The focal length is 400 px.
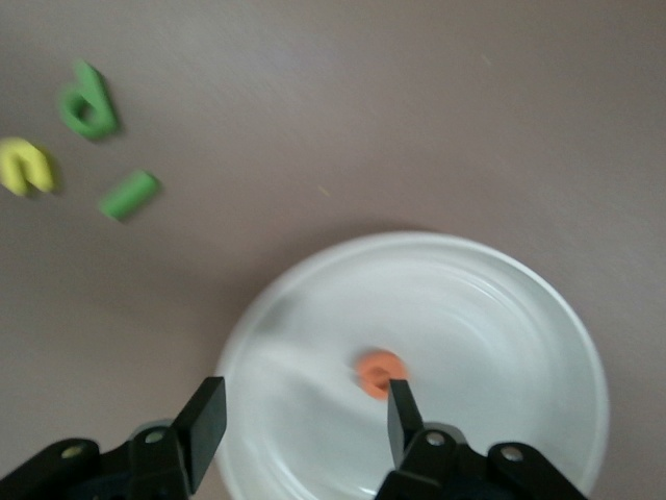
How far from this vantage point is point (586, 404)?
0.677 ft

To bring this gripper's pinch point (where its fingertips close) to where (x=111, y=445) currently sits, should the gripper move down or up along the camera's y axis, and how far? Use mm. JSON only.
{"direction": "down", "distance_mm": 55}

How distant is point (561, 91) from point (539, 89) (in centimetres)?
1.1

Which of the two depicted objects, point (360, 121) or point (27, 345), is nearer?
point (360, 121)

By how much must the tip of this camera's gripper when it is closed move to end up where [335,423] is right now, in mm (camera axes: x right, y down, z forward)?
(11, 37, 62)

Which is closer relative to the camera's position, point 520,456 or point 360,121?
point 520,456

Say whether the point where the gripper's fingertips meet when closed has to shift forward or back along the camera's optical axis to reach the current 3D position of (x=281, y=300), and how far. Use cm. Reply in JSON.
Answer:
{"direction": "forward", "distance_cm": 3.2}

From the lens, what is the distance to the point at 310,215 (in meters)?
0.215

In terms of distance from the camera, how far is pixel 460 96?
206 millimetres

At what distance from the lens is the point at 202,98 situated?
0.682ft

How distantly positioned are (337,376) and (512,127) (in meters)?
0.161

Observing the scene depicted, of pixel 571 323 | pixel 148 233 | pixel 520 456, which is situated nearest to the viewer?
pixel 520 456

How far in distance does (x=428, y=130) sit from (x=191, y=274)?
5.83 inches

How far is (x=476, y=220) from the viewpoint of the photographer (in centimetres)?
21.4

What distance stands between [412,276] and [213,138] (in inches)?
4.99

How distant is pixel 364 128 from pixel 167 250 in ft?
0.410

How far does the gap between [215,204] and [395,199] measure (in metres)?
0.096

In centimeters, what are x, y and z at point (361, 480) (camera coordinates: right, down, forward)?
(1.5, 13.2, 23.0)

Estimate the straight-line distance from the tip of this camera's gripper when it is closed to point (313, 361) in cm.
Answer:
5.6

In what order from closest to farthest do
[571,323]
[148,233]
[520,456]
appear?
[520,456] < [571,323] < [148,233]

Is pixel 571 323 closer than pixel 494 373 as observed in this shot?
Yes

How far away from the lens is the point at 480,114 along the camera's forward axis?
20.7 centimetres

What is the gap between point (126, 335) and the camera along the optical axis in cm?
22.7

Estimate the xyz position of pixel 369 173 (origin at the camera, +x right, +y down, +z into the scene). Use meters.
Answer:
(0.018, -0.041, 0.212)

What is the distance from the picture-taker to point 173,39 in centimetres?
20.4

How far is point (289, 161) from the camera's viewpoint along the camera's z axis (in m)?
0.212

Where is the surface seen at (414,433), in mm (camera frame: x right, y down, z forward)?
(23, 53, 117)
